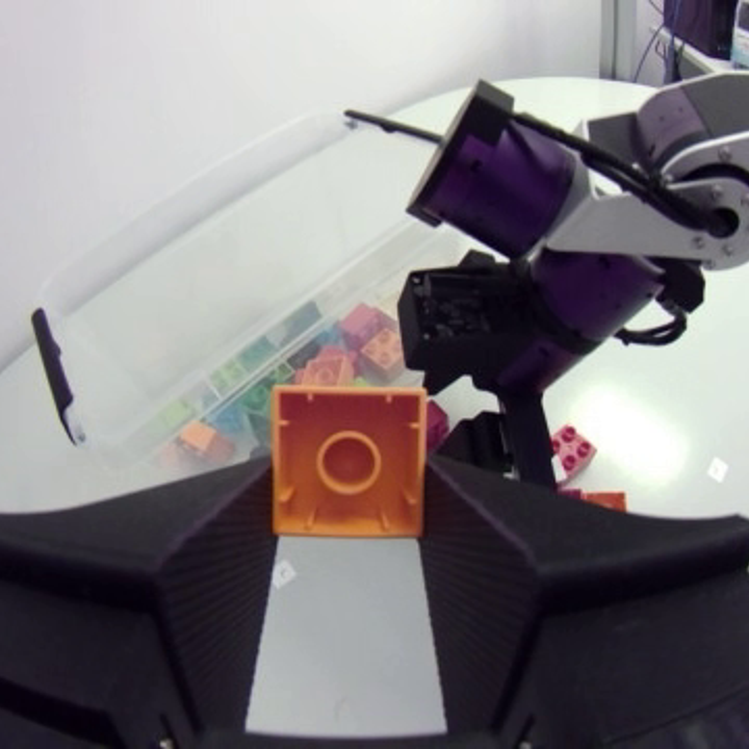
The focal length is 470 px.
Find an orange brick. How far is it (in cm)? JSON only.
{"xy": [350, 458], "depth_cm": 9.9}
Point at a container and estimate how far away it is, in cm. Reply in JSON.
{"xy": [200, 209], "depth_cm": 34.3}
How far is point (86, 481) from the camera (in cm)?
38.7
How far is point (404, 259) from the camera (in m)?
0.245
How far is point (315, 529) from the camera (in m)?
0.096
